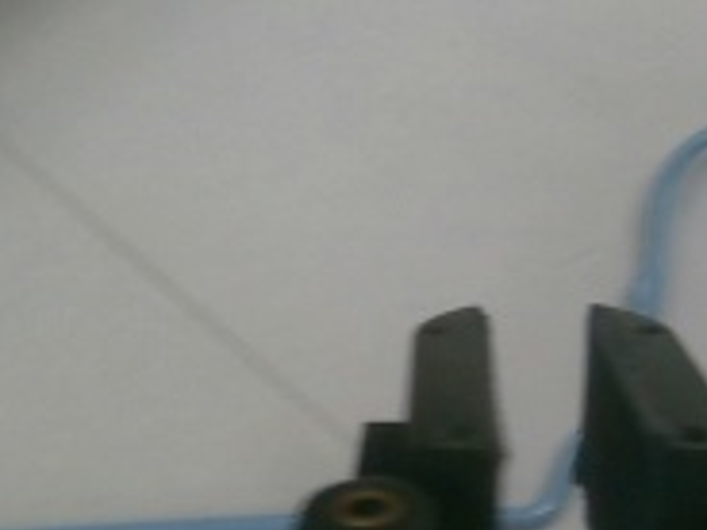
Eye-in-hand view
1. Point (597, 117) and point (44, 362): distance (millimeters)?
It comes to 141 mm.
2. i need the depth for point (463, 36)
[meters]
0.223 m or so.
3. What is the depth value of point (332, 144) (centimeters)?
Approximately 21.4 cm.
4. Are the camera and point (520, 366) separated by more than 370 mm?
no
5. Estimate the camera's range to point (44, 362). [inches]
The camera is 7.9 in from point (44, 362).
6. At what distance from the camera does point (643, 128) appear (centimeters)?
Approximately 19.4 cm.
